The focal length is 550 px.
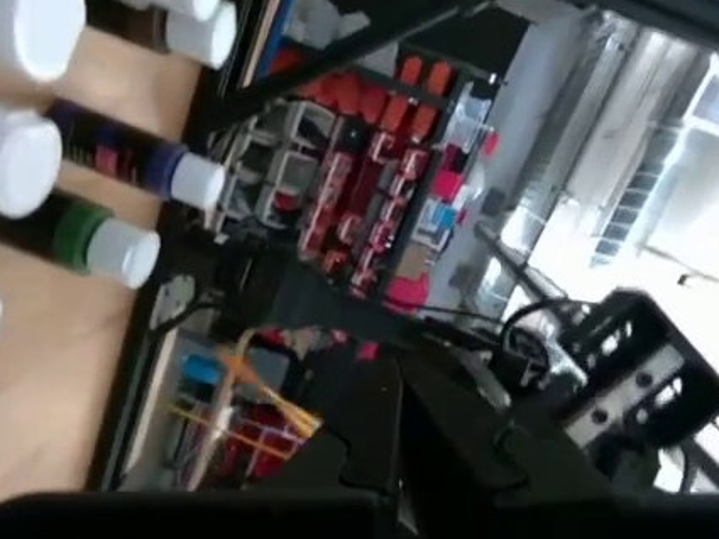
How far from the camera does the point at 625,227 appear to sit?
2796 millimetres

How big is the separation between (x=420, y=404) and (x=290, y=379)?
174.9 cm

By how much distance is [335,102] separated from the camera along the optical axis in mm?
1954

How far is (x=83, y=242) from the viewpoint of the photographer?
22.8 centimetres

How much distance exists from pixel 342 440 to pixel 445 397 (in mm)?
22

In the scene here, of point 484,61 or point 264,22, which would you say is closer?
point 264,22

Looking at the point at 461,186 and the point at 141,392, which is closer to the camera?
the point at 141,392

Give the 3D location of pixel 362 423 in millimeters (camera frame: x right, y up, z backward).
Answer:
(0, -21, -75)

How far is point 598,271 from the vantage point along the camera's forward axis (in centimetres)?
285.8

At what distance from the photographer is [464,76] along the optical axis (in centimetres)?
191.6

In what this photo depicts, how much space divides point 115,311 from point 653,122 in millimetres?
3014

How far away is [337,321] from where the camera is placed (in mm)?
526

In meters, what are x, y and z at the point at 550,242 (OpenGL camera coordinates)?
(1.105, 0.156, -3.230)

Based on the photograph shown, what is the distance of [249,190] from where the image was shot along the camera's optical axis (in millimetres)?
1710

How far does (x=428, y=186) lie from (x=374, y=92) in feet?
1.417

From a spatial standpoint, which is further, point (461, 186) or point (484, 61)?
point (484, 61)

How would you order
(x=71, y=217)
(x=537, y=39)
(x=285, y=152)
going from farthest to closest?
(x=537, y=39) → (x=285, y=152) → (x=71, y=217)

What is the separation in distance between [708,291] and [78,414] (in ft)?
8.527

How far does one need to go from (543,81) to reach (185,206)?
11.470 ft

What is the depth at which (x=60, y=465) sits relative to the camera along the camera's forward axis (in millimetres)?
475

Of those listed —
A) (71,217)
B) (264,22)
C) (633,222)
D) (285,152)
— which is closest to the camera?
(71,217)

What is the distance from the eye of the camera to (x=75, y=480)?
1.730ft

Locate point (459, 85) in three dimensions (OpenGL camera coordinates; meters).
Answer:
(0.339, 0.628, -1.905)
